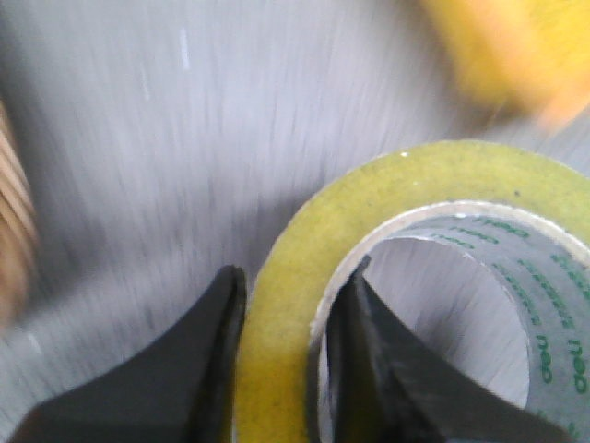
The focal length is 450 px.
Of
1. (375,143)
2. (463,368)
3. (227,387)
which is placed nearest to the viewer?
(227,387)

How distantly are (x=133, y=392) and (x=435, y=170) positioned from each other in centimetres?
8.1

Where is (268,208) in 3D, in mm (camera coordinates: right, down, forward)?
(-12, 3, 206)

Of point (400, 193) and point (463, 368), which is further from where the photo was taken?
point (463, 368)

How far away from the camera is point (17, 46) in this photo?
0.201 m

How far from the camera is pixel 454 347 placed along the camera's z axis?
20.7 cm

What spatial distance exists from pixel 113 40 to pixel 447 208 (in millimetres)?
176

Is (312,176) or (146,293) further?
(312,176)

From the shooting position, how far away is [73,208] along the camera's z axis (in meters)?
0.188

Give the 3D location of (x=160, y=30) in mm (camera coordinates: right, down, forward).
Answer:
(-65, -81, 218)

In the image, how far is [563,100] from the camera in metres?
0.177

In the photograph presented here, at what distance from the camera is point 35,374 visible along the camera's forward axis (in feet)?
0.555

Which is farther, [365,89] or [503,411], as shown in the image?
[365,89]

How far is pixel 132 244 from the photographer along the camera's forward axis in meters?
0.189

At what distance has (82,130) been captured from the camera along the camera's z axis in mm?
197

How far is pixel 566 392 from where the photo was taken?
0.448 ft

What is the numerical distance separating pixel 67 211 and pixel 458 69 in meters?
0.206

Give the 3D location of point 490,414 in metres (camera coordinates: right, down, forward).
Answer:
(0.028, 0.030, 0.065)

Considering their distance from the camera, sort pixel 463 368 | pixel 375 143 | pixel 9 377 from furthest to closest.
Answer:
pixel 375 143 → pixel 463 368 → pixel 9 377

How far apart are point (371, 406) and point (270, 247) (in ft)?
0.412

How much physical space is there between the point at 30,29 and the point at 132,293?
0.418 ft

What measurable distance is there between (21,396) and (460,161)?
0.562ft

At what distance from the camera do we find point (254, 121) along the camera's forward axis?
216 mm
